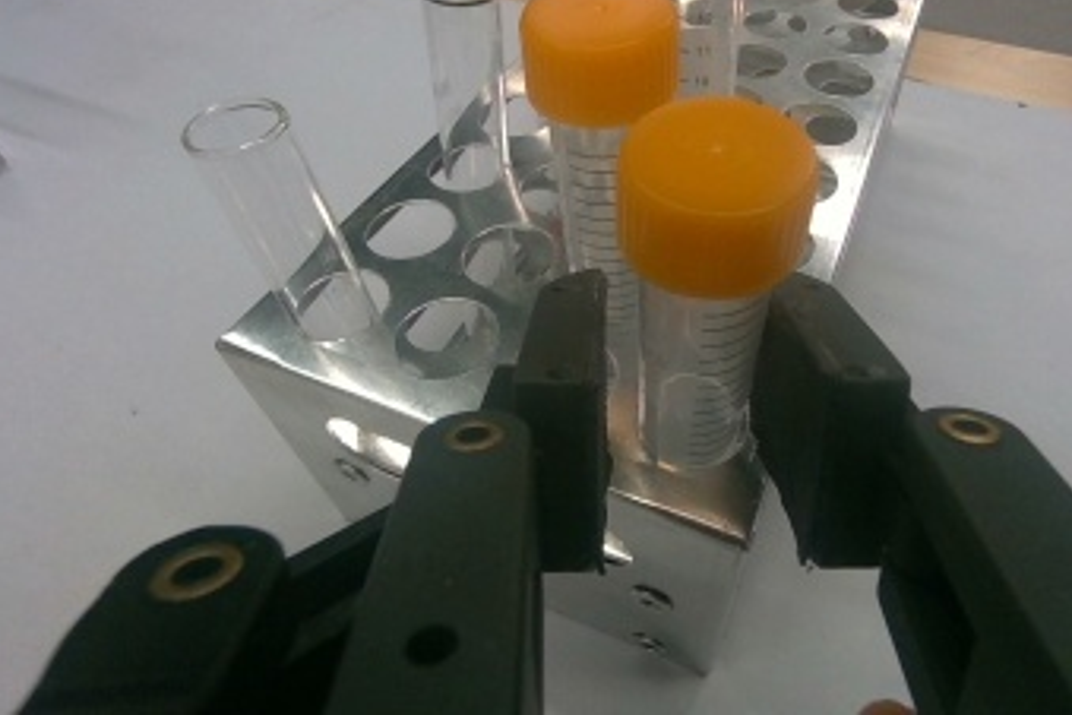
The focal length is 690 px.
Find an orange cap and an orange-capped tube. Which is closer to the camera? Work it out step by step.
Orange cap: at (596, 23), depth ≈ 8.5 cm
Orange-capped tube: at (719, 166), depth ≈ 6.2 cm
Depths: 6.2 < 8.5
Closer: orange-capped tube
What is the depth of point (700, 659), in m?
0.147
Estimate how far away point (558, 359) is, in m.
0.078
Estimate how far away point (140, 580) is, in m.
0.055
